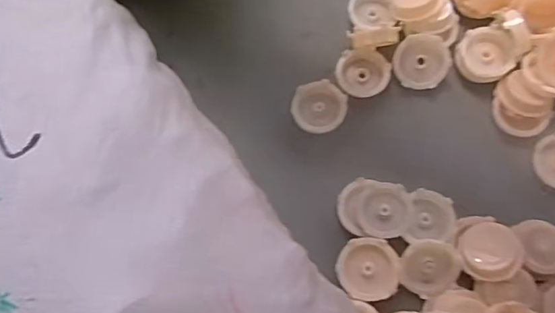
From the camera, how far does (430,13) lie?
0.526 meters

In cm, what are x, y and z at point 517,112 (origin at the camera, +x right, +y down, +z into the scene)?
(25.3, -4.6, 50.7)

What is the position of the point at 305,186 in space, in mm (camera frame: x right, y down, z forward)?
(29, 31, 503)

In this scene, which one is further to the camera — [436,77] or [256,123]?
[256,123]

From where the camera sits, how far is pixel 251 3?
59.3 cm

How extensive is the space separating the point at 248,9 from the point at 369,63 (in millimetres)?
163

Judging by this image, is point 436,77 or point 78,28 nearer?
point 78,28

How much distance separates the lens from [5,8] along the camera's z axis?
0.353 metres

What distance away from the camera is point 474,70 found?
0.527m

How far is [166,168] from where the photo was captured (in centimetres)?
31.9

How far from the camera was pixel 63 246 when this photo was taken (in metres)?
0.260

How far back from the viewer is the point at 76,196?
27.8cm

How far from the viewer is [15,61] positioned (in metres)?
0.322

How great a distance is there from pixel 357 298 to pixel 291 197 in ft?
0.382

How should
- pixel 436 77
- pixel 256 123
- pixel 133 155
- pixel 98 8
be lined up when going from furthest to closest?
pixel 256 123 > pixel 436 77 > pixel 98 8 > pixel 133 155

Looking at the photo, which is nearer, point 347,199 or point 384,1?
point 347,199

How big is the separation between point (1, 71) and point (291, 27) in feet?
1.176

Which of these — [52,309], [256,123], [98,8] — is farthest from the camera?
[256,123]

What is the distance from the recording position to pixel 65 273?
25.2 cm

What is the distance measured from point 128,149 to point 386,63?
33.6 centimetres

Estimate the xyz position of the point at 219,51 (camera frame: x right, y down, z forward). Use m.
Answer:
(-0.071, -0.128, 0.593)

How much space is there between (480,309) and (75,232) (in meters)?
0.356

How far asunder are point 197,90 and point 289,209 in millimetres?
201
